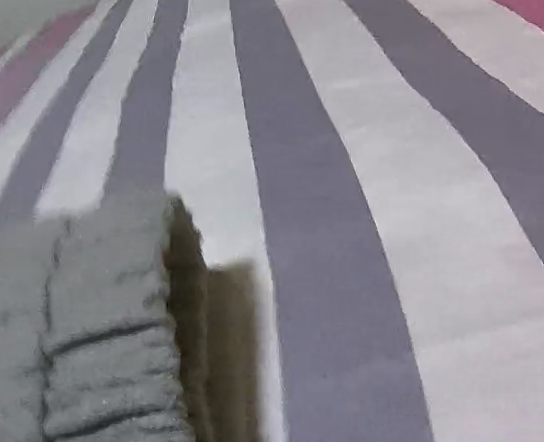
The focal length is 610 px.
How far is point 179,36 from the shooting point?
623mm

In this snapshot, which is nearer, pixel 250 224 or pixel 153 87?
pixel 250 224

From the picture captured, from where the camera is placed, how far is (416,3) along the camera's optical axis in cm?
47.2

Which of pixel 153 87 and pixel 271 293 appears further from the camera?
pixel 153 87

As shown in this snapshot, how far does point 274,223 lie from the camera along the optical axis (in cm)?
27.5

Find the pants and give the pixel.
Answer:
(111, 367)

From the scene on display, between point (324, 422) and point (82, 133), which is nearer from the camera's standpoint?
point (324, 422)

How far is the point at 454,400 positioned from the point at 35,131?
476 millimetres

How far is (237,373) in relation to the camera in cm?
20.6

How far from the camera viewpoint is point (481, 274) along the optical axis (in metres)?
0.210

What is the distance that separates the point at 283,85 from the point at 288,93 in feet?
0.057

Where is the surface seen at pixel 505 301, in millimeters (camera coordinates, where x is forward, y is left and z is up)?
(197, -80, -24)

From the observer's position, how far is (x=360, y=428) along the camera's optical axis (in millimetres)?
173

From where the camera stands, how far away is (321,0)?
0.549 meters

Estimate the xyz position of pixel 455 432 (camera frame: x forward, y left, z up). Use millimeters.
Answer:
(162, -54, -57)

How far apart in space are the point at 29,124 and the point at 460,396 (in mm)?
513

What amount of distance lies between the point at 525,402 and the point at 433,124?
0.176 metres

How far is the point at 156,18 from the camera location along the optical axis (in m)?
0.752
